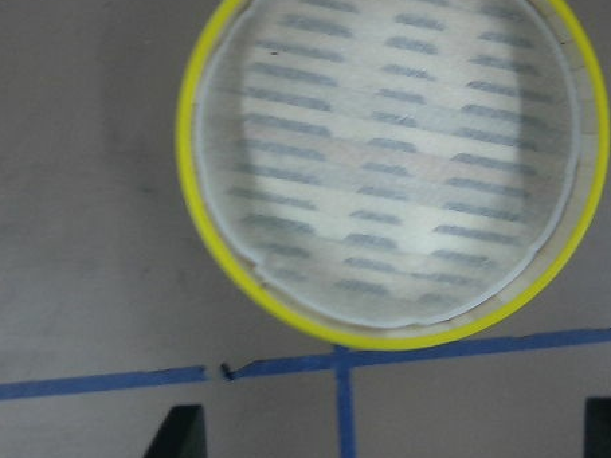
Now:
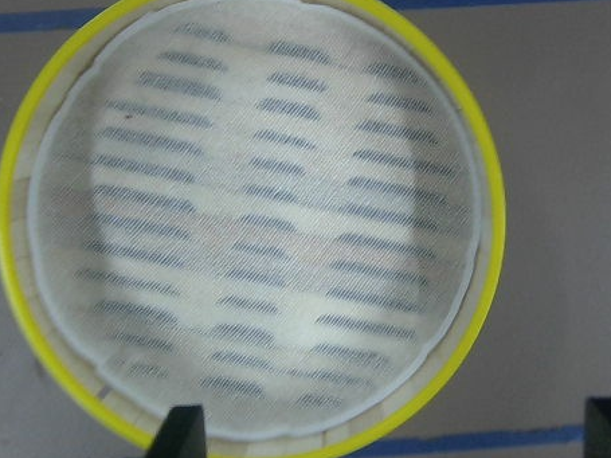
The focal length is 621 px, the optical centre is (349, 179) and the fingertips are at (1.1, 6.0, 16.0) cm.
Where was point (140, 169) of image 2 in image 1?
[284, 100]
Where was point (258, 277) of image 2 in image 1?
[385, 193]
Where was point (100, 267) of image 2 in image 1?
[248, 186]
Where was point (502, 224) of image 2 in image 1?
[605, 137]
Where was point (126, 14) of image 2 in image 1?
out of view
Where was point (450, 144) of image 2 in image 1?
[551, 75]
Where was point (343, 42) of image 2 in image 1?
out of view
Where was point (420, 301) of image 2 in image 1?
[524, 212]
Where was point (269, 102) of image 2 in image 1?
[395, 40]
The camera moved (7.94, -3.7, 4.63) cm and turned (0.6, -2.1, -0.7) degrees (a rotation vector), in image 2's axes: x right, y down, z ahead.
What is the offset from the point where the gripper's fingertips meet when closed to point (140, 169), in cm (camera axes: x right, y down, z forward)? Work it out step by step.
Match in image 1: (284, 100)
Lens distortion: small
With the camera's turn undone = (284, 100) rotated by (-0.6, 2.1, 0.7) degrees = (308, 106)
Disparity in x = 308 - 140 = 168 px
Pixels from centre = 308 - 349 = -41 px
Depth = (focal length * move right - pixels from centre * move ahead) / disparity = (621 * 7.94 - (-41) * 4.63) / 168 = (4930.74 - (-189.83)) / 168 = 5120.57 / 168 = 30.5 cm
Right of the camera = (x - centre x) * depth / focal length = (140 - 349) * 30.5 / 621 = -10.3 cm
Down from the camera = (y - centre y) * depth / focal length = (169 - 179) * 30.5 / 621 = -0.5 cm
From the fingertips = (right, down, depth) - fingertips = (-10.3, -0.5, 30.5) - (1.1, 6.0, 16.0) = (-11.4, -6.5, 14.5) cm
If I closed now, would that point be between the fingertips? no
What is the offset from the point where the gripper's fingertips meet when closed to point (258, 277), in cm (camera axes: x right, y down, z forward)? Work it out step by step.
Match in image 1: (385, 193)
Lens distortion: small
With the camera's turn undone = (385, 193) rotated by (-0.6, 2.1, 0.7) degrees = (408, 200)
Disparity in x = 408 - 258 = 150 px
Pixels from centre = 408 - 349 = 59 px
Depth = (focal length * move right - pixels from centre * move ahead) / disparity = (621 * 7.94 - 59 * 4.63) / 150 = (4930.74 - 273.17) / 150 = 4657.57 / 150 = 31.1 cm
Right of the camera = (x - centre x) * depth / focal length = (258 - 349) * 31.1 / 621 = -4.6 cm
Down from the camera = (y - centre y) * depth / focal length = (277 - 179) * 31.1 / 621 = 4.9 cm
From the fingertips = (right, down, depth) - fingertips = (-4.6, 4.9, 31.1) - (1.1, 6.0, 16.0) = (-5.7, -1.1, 15.1) cm
If I closed now, would that point be between the fingertips? no
